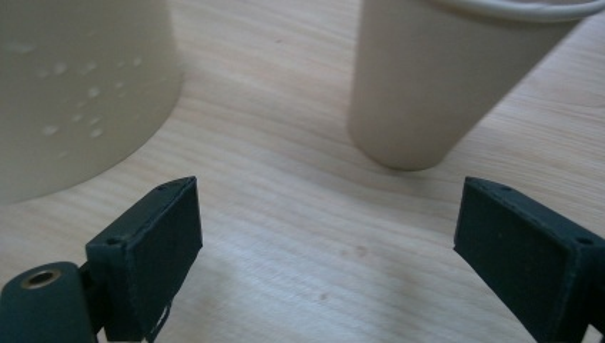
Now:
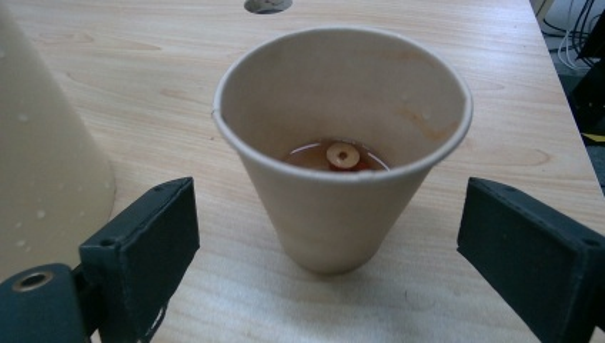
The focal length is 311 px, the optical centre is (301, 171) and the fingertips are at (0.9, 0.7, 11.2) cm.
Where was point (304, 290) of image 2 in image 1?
[374, 180]
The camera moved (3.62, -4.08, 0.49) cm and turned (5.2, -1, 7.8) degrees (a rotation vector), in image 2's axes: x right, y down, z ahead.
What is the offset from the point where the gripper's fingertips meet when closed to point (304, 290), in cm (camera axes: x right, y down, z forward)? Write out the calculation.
In image 1: (374, 180)
Lens distortion: small
With the camera's turn undone = (374, 180) rotated by (-5.2, 1, -7.8) degrees = (383, 198)
Shift in y = 198 − 290 = -92 px
Pixels from centre = 198 − 171 = 27 px
Depth = (focal length × move down − pixels from centre × move ahead) ÷ shift = (311 × (-4.08) − 27 × 0.49) ÷ (-92) = (-1268.88 − 13.23) ÷ (-92) = -1282.11 ÷ (-92) = 13.9 cm
Right of the camera = (x − centre x) × depth ÷ focal length = (304 − 301) × 13.9 ÷ 311 = 0.1 cm
Down from the camera = (y − centre y) × depth ÷ focal length = (290 − 171) × 13.9 ÷ 311 = 5.3 cm
Offset = (right, down, depth) − fingertips = (0.1, 5.3, 13.9) − (0.9, 0.7, 11.2) = (-0.8, 4.6, 2.7) cm
Between the fingers? no
